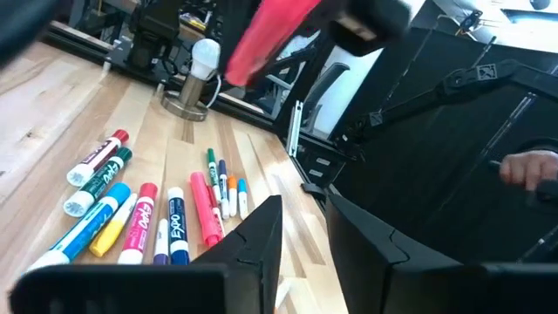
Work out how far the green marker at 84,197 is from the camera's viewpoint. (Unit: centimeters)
It's roughly 25.2 centimeters from the lens.
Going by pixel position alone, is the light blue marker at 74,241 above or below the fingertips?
The light blue marker at 74,241 appears below the fingertips in the picture.
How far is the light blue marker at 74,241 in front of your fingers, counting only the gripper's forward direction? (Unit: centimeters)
It's 8.2 centimeters.
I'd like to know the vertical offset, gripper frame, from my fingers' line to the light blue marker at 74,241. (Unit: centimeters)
Go 7.6 centimeters down.
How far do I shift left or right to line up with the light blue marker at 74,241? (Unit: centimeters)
Roughly 16.8 centimeters to the left.
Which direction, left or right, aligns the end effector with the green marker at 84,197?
Should be left.
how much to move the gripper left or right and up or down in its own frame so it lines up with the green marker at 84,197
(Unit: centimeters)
Move the gripper 18.8 centimeters to the left and 6.3 centimeters down.
